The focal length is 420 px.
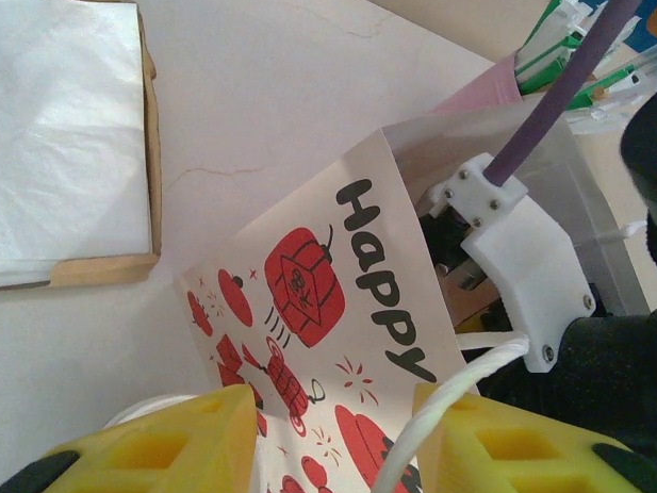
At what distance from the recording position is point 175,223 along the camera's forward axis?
0.348 metres

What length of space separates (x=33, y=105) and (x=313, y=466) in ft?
0.984

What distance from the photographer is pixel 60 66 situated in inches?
11.80

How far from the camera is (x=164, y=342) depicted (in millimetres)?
321

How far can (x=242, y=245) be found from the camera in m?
0.215

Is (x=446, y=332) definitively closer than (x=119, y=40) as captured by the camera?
Yes

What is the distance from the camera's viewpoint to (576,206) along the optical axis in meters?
0.202

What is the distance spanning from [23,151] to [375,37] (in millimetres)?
434

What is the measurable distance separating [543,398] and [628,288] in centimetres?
9.3

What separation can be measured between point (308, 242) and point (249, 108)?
292 millimetres

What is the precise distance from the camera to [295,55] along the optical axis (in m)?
0.466

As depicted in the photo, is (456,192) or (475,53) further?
(475,53)

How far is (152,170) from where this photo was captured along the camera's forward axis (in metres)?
0.316

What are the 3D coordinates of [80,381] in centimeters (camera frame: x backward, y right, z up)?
(-28.5, -17.1, -9.3)

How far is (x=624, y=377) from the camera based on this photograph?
128mm

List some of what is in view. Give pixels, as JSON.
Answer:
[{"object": "white cord handle", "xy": [420, 424]}]

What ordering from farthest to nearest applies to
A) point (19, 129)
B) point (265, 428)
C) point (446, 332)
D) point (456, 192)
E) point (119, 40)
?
point (119, 40)
point (19, 129)
point (265, 428)
point (456, 192)
point (446, 332)

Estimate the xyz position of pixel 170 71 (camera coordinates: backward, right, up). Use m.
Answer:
(-0.380, -0.144, 0.160)
